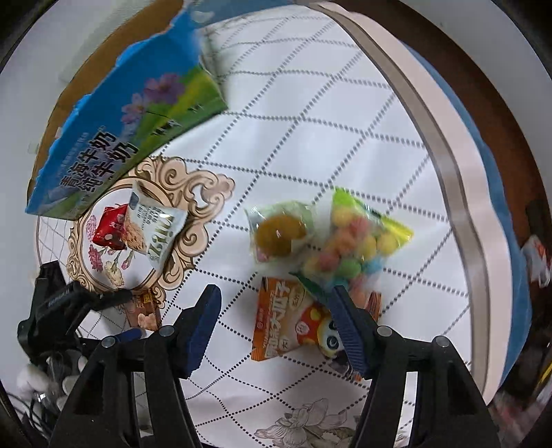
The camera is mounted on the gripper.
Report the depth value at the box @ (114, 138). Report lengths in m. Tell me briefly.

It's 0.165 m away.

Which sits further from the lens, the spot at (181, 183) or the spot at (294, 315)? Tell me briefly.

I think the spot at (181, 183).

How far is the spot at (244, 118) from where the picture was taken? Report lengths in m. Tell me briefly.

Roughly 0.188 m from the viewpoint.

